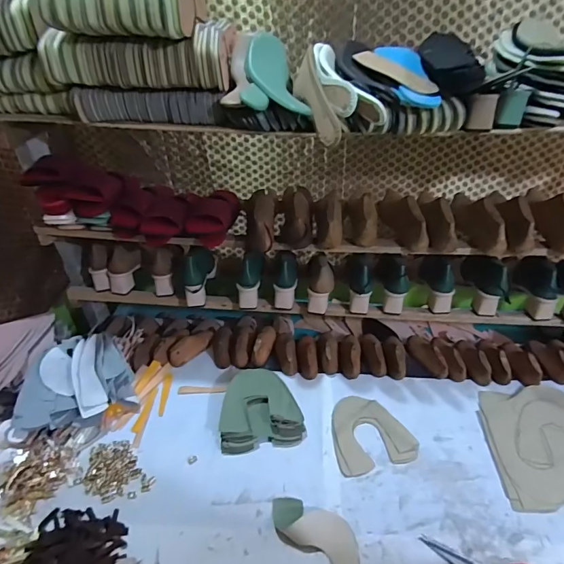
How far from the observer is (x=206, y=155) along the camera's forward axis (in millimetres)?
1142

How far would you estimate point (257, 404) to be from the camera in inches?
33.41

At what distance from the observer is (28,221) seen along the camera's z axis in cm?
114.7

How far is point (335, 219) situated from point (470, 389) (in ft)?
1.694

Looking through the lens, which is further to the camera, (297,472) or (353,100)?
(297,472)

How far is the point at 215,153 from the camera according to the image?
113.9cm

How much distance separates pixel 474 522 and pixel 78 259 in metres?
1.113

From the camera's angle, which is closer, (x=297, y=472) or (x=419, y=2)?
(x=297, y=472)

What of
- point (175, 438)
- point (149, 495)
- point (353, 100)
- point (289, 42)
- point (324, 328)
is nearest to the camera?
point (353, 100)

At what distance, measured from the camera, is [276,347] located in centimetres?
101.2

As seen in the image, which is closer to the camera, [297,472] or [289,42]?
[297,472]

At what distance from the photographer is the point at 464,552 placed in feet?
2.087

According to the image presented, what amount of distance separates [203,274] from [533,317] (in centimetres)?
82.1

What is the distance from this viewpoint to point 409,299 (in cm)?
137.2

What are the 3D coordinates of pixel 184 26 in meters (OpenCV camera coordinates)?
(-0.175, -0.459, 0.697)

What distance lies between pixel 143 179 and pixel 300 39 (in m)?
0.585

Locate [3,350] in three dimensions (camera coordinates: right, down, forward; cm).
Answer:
(-63.1, 15.4, 87.7)

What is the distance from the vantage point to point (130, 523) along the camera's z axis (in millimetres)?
682

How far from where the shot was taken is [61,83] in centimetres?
70.5

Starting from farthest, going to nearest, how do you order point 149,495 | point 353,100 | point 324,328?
point 324,328
point 149,495
point 353,100

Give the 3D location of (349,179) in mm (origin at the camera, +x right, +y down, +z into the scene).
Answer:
(198, -300, 1136)

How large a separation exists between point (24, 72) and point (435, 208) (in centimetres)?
85.9

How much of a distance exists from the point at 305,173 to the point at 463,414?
0.756 meters
